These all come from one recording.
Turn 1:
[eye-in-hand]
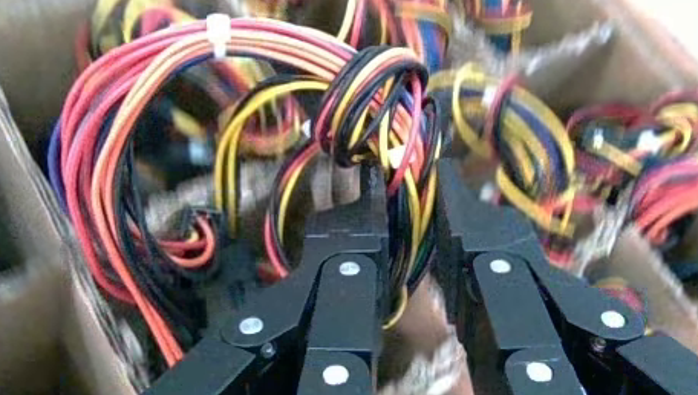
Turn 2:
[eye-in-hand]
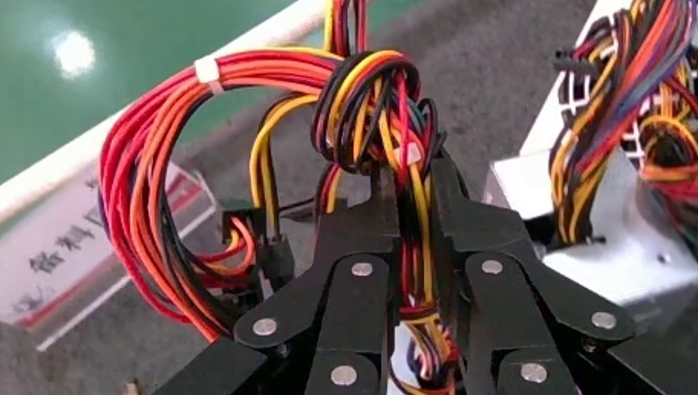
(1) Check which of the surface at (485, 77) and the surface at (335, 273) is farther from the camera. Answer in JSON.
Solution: {"value": "surface at (485, 77)"}
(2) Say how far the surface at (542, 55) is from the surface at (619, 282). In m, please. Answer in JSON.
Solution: {"value_m": 0.287}
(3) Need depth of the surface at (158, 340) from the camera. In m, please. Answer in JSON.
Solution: {"value_m": 0.557}
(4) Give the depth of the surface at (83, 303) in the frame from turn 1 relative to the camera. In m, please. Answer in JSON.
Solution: {"value_m": 0.178}
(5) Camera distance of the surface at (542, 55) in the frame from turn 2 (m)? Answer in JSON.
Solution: {"value_m": 0.523}
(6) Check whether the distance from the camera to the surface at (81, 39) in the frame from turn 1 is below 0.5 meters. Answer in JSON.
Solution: {"value": true}
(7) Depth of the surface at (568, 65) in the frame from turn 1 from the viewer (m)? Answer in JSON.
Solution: {"value_m": 0.332}
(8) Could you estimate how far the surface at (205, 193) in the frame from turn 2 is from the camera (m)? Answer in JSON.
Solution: {"value_m": 0.585}
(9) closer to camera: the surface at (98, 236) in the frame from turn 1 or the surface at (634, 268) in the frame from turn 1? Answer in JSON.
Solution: {"value": "surface at (98, 236) in the frame from turn 1"}
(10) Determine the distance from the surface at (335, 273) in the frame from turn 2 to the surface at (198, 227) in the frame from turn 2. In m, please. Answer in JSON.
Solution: {"value_m": 0.491}
